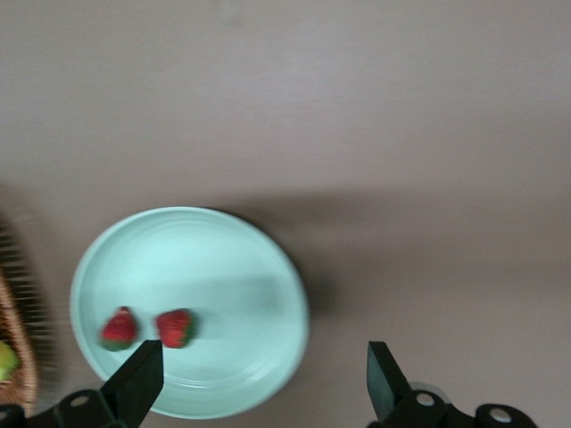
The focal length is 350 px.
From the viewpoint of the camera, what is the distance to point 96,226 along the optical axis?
0.986 ft

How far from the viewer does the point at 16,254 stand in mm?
308

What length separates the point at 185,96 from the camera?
0.27 metres

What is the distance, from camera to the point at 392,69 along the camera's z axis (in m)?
0.27

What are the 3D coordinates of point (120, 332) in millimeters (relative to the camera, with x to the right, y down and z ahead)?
(-142, 97, 291)

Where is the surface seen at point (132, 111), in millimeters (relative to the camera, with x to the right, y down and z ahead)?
(-126, -86, 278)

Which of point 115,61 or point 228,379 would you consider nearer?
point 115,61

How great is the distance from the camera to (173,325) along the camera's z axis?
0.29 meters

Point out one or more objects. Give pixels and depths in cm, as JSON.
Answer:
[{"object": "plate", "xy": [233, 259], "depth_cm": 29.8}]

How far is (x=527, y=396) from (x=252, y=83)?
382 millimetres

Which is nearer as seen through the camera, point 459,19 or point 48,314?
point 459,19

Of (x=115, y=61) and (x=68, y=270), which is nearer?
(x=115, y=61)

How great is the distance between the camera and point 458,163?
0.28 metres

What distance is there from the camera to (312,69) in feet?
0.88

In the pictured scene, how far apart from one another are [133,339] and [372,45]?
31.2 centimetres

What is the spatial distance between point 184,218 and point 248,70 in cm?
12.8

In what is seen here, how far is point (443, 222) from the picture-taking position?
0.29 m

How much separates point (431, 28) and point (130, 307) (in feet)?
1.12
